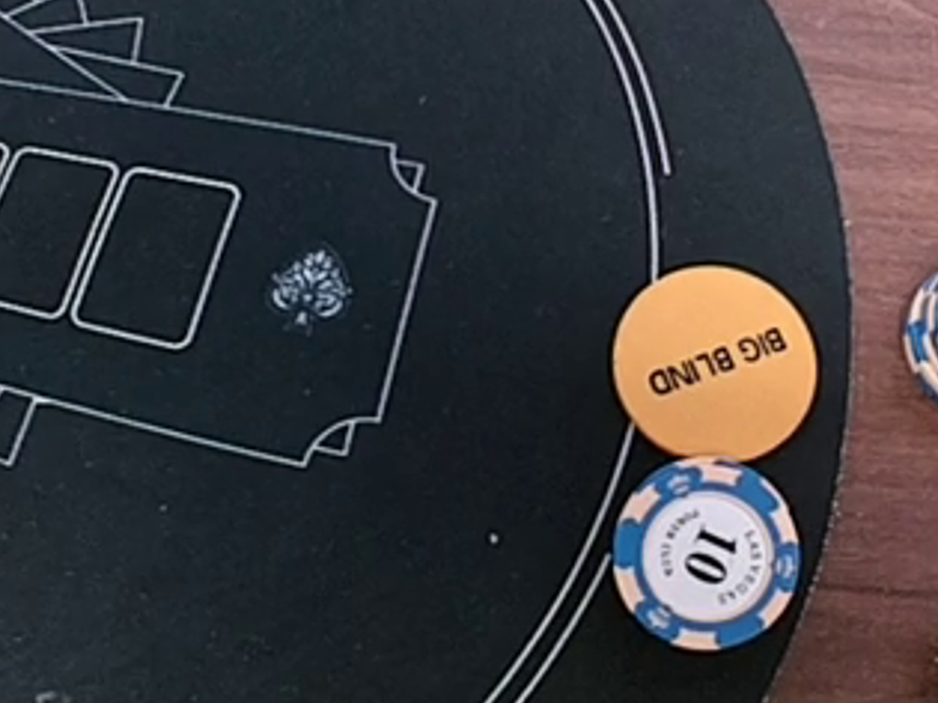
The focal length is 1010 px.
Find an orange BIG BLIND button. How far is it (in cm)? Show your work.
Pixel: (716, 358)
Edges: (614, 363), (817, 363)
Size in the image = 817 - 614 = 203 px
Physical size ≈ 4.9 cm
Depth = focal length × physical size / size in the image = 1010 × 4.9 / 203 = 24.4 cm
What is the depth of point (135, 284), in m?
0.240
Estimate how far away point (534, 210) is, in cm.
25.3
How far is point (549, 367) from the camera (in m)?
0.233
